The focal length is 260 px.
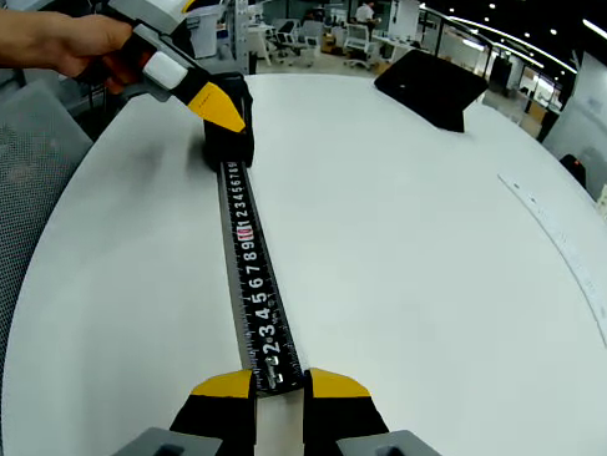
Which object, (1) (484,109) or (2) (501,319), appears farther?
(1) (484,109)

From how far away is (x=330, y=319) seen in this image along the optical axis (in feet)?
0.491

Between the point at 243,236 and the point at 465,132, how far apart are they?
470 millimetres

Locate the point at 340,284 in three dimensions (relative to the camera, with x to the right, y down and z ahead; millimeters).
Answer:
(24, 36, 167)

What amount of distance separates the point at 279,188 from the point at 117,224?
14.6cm

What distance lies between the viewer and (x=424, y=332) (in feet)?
0.484

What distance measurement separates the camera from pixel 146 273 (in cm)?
15.6

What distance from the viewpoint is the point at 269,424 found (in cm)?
10.3

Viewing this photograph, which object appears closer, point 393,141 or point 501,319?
point 501,319

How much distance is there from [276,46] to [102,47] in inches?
174.51

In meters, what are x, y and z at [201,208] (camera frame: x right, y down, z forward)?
(-0.083, -0.016, 0.204)

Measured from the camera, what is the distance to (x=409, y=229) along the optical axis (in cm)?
21.0

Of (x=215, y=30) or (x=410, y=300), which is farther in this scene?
(x=215, y=30)

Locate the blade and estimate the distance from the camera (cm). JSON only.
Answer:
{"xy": [251, 278], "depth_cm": 14.6}

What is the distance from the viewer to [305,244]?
18.8cm

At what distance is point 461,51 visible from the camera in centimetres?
356.4

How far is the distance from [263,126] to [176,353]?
279 mm

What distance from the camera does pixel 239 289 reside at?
0.462 feet
